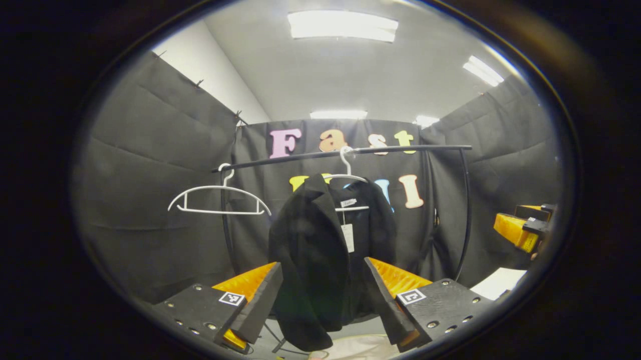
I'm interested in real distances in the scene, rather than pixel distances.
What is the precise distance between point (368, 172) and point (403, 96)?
2042mm

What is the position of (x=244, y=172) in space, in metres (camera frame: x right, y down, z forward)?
(-0.619, -0.085, 1.198)

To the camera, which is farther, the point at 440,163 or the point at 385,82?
the point at 385,82

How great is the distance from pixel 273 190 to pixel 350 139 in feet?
2.671

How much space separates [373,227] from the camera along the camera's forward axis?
0.429m

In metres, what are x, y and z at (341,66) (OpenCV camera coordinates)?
(0.300, -1.873, 1.693)

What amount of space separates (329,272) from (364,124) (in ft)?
4.652

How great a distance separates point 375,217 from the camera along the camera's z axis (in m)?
0.438

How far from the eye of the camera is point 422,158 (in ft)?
3.775

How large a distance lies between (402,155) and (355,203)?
0.992 m

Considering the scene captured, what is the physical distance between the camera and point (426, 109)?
2146 mm

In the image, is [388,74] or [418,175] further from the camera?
[388,74]

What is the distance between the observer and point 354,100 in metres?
2.430

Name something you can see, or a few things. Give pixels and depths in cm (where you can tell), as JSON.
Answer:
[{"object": "dark jacket", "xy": [320, 250], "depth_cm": 30.2}, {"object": "laundry hamper", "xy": [355, 347]}, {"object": "white hanger", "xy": [347, 176]}, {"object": "black rail", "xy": [354, 150], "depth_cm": 46.4}]

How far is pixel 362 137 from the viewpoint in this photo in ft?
4.362

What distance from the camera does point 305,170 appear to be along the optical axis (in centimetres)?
123.9

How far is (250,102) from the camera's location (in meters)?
1.884

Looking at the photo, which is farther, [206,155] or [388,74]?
[388,74]
